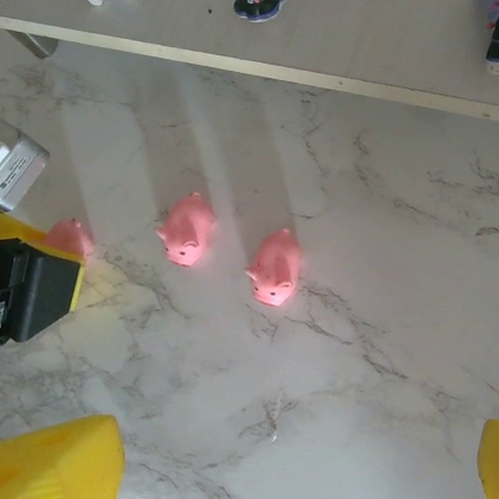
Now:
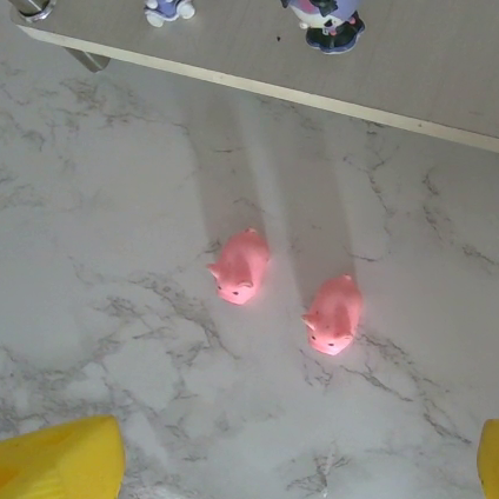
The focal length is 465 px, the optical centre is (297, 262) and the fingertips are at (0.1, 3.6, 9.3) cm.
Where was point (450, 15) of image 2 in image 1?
out of view
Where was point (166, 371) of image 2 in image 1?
[120, 335]
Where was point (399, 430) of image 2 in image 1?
[341, 371]
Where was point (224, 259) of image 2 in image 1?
[170, 222]
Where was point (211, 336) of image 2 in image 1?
[162, 298]
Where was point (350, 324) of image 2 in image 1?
[289, 273]
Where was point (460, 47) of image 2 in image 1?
[373, 11]
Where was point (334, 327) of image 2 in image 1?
[274, 276]
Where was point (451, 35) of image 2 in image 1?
[364, 1]
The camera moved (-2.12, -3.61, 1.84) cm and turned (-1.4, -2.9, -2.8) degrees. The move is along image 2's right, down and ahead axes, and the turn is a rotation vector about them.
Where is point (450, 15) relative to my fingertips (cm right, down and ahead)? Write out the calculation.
In image 1: out of view, so can't triangulate
Estimated depth ≈ 24.6 cm
Right of the camera ≈ 8.2 cm
Down from the camera ≈ -13.2 cm
From the fingertips = (right, down, depth) - fingertips = (8.2, -13.2, 24.6) - (0.1, 3.6, 9.3) = (8.1, -16.8, 15.3) cm
Between the fingers? no
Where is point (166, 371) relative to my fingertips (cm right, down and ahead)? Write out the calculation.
In image 1: (120, 335)
Lens distortion: small
Without the rotation = (120, 335) rotated by (1.4, 2.9, 2.8) degrees = (144, 314)
Shift in y = 314 - 371 = -57 px
Pixels from centre = 314 - 262 = 52 px
Depth = (focal length × move down - pixels from centre × move ahead) / shift = (465 × (-3.61) - 52 × 1.84) / (-57) = (-1678.65 - 95.68) / (-57) = -1774.33 / (-57) = 31.1 cm
Right of the camera = (x - centre x) × depth / focal length = (166 - 297) × 31.1 / 465 = -8.8 cm
Down from the camera = (y - centre y) × depth / focal length = (371 - 262) × 31.1 / 465 = 7.3 cm
From the fingertips = (right, down, depth) - fingertips = (-8.8, 7.3, 31.1) - (0.1, 3.6, 9.3) = (-8.9, 3.7, 21.8) cm
Between the fingers? no
